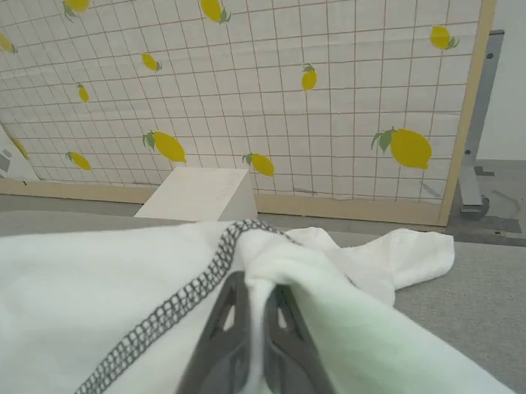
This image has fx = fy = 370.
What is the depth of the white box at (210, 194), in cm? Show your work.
True size ≈ 25.6 cm
Edges: (153, 194), (253, 194)
Size in the image = 253 - 153 = 100 px
Depth = focal length · true size / size in the image = 370 · 25.6 / 100 = 94.7 cm
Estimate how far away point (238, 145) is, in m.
0.91
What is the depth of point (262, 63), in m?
0.75
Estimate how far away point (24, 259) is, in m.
0.12
